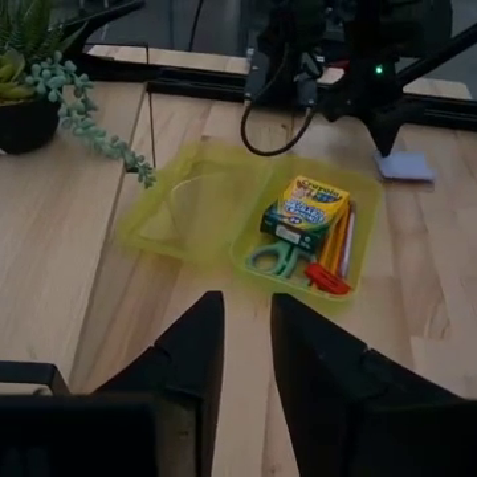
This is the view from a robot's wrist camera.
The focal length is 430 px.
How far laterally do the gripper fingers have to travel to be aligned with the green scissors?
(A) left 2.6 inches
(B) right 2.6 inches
B
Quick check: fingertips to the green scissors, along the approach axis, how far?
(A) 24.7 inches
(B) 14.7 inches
B
